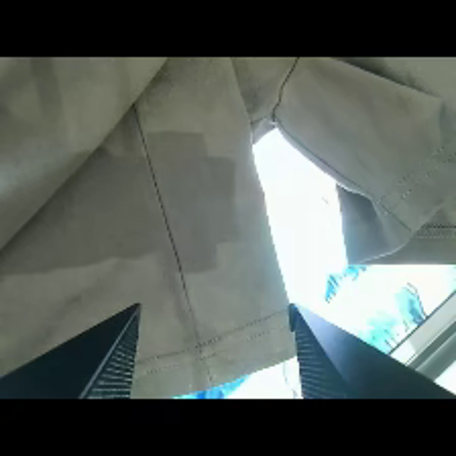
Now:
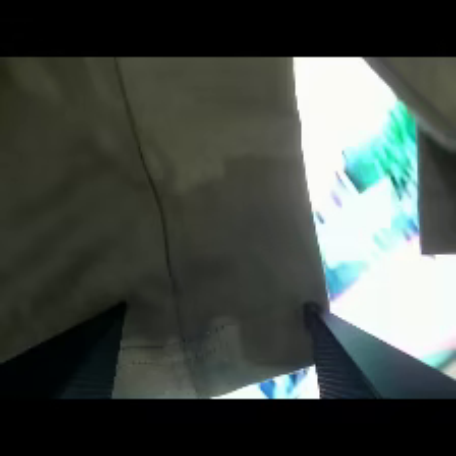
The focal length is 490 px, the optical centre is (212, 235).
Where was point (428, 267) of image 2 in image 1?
[355, 283]
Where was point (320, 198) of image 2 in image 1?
[277, 239]
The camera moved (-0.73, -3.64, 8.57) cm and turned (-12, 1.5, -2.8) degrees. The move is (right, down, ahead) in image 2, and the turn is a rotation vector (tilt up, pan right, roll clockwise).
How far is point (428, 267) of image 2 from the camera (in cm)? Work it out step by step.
In image 1: (355, 283)
Lens distortion: small
With the camera's turn undone = (355, 283) rotated by (12, -1.5, 2.8) degrees = (341, 187)
Disparity in x = 341 - 428 = -87 px
Pixels from centre = 341 - 212 = 129 px
Depth = (focal length * move right - pixels from centre * move ahead) / disparity = (490 * (-0.73) - 129 * 8.57) / (-87) = (-357.7 - 1105.53) / (-87) = -1463.23 / (-87) = 16.8 cm
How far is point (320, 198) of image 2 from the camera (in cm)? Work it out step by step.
In image 1: (277, 239)
Lens distortion: small
With the camera's turn undone = (277, 239) rotated by (12, -1.5, 2.8) degrees = (267, 138)
Disparity in y = 138 - 198 = -60 px
Pixels from centre = 138 - 235 = -97 px
Depth = (focal length * move down - pixels from centre * move ahead) / disparity = (490 * (-3.64) - (-97) * 8.57) / (-60) = (-1783.6 - (-831.29)) / (-60) = -952.31 / (-60) = 15.9 cm
